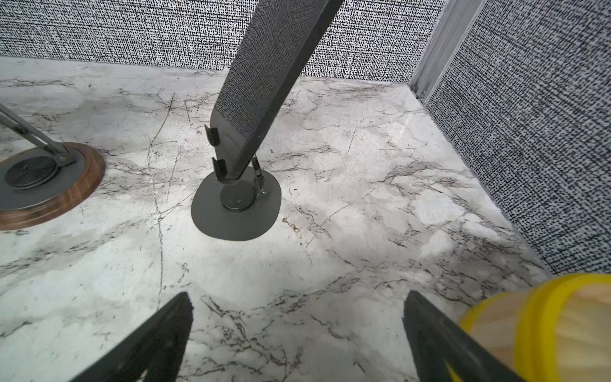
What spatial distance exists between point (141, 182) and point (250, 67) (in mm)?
160

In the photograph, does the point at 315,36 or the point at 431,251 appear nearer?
the point at 315,36

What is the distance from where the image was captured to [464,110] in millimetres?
357

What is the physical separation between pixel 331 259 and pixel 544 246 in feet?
0.896

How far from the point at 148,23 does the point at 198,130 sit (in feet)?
0.771

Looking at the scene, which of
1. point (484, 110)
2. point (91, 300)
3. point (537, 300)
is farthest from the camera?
point (484, 110)

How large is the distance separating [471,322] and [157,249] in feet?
0.786

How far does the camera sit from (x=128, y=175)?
213mm

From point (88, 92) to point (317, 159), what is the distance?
0.321 metres

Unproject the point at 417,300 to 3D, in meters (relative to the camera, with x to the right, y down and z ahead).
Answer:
(0.049, 0.045, 0.087)

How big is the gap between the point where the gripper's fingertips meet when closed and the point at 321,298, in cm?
7.8

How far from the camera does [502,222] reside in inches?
8.75

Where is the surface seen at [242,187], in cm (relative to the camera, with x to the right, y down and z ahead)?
(-5.3, 0.4, 21.0)

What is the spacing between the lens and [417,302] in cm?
8.7

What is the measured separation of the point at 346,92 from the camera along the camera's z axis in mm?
356

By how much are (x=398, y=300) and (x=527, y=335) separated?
71 mm

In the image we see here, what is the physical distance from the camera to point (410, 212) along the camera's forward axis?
0.721ft

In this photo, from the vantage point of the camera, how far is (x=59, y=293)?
14.8 centimetres

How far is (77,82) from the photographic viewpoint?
301 millimetres

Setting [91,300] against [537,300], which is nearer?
[537,300]

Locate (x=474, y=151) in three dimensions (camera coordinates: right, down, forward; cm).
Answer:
(28.3, -4.7, 34.0)

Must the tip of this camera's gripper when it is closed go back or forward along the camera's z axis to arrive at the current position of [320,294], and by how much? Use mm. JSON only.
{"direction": "forward", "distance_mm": 70}

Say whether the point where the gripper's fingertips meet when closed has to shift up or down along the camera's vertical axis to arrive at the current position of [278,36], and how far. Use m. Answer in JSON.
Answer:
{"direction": "up", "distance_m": 0.124}

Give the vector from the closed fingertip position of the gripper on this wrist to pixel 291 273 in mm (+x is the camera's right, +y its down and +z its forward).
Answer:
(-3, 17, 77)

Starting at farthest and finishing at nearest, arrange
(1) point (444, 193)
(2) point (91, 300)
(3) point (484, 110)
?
(3) point (484, 110)
(1) point (444, 193)
(2) point (91, 300)

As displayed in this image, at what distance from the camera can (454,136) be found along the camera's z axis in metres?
0.376

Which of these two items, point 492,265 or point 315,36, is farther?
point 492,265
